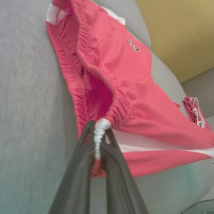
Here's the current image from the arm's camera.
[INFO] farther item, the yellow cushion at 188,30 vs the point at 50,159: yellow cushion at 188,30
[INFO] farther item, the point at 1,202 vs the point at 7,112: point at 7,112
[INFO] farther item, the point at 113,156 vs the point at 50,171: point at 50,171
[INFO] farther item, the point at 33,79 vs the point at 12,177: point at 33,79
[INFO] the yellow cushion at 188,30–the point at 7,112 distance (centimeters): 84
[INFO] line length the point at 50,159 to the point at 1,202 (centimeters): 4
